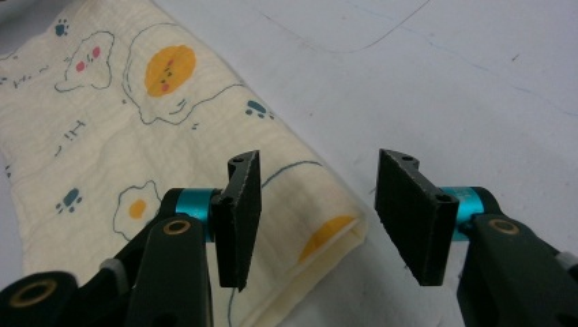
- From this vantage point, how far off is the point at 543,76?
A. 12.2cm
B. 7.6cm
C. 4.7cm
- A
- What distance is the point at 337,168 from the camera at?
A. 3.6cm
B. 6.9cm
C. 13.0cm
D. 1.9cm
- C
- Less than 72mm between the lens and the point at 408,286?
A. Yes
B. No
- B
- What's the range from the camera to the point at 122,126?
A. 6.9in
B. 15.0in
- A
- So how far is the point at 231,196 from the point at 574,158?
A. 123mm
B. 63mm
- A
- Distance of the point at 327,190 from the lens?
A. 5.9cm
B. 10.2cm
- B
